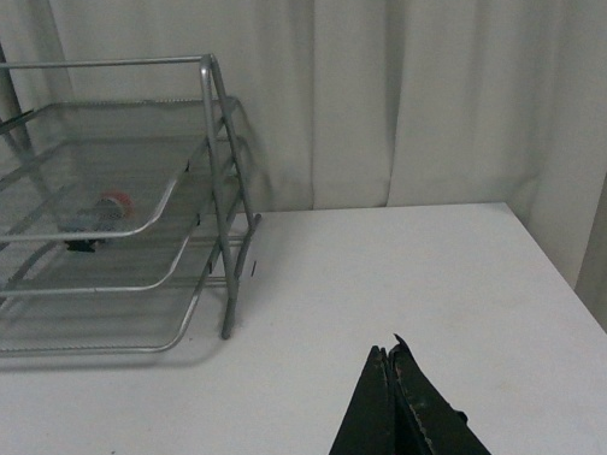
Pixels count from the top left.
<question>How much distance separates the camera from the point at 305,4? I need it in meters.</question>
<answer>around 0.612 m</answer>
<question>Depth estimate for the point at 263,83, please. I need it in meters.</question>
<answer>around 0.661 m</answer>
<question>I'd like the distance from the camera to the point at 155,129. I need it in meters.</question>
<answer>around 0.680 m</answer>
